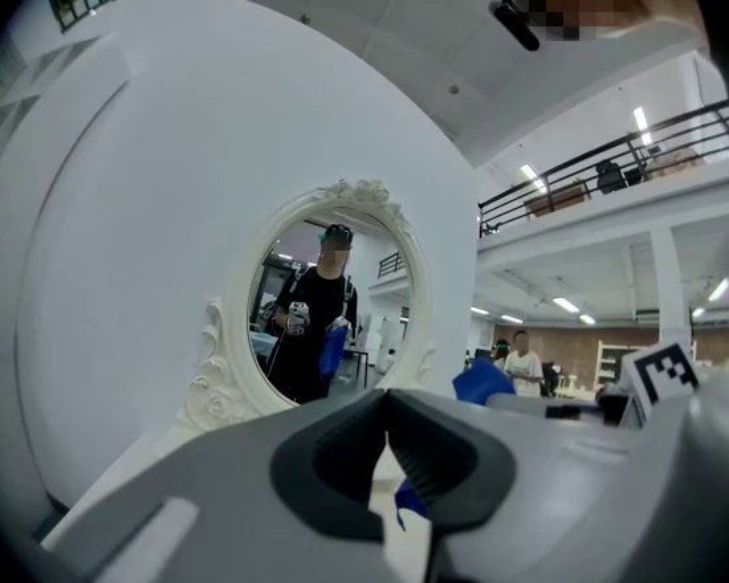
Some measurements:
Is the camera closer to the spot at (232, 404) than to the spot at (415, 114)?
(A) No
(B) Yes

(B)

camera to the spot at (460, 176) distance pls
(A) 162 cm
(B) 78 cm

(B)

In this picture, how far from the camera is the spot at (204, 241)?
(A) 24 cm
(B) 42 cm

(B)

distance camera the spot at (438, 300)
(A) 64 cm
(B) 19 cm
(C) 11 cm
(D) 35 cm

(A)

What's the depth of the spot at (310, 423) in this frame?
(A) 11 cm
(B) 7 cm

(B)

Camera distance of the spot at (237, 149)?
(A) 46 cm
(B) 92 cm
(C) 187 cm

(A)

